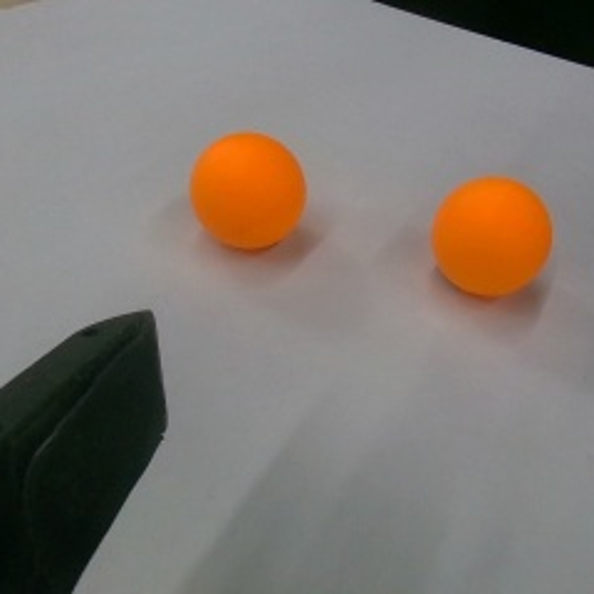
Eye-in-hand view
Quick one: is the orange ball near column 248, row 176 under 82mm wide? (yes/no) yes
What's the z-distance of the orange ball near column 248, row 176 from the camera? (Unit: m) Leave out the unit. 0.173
